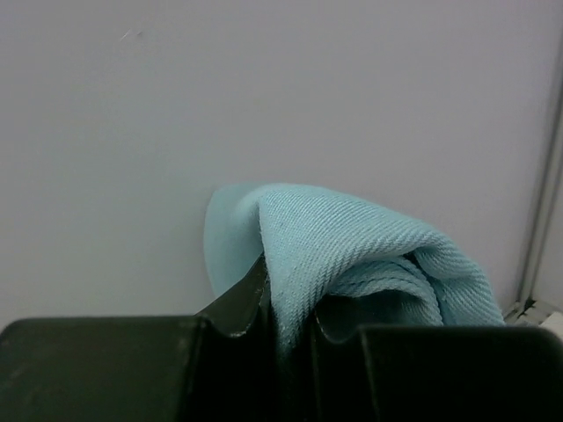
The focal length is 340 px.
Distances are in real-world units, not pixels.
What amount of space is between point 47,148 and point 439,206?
458 millimetres

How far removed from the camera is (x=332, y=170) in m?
0.363

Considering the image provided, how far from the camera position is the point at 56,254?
25.7 centimetres

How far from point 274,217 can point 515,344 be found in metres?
0.090

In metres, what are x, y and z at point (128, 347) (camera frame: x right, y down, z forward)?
(-0.015, 0.013, 0.033)

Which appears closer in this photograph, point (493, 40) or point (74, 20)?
point (74, 20)

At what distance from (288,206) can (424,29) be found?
337 millimetres

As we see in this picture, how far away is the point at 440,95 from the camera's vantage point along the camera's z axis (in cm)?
40.3

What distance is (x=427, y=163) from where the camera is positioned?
43.7cm

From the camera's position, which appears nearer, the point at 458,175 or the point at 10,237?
the point at 10,237

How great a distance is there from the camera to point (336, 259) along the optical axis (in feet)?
0.293

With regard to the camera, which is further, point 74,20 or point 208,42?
point 208,42

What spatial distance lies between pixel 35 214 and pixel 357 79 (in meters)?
0.296

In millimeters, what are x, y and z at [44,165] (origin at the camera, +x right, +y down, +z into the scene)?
(-165, -31, 232)

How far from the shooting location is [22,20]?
20.0 centimetres

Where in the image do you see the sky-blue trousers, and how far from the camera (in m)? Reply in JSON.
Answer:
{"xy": [351, 254], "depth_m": 0.091}

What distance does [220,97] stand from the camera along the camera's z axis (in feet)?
0.902

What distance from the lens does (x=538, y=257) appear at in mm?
684
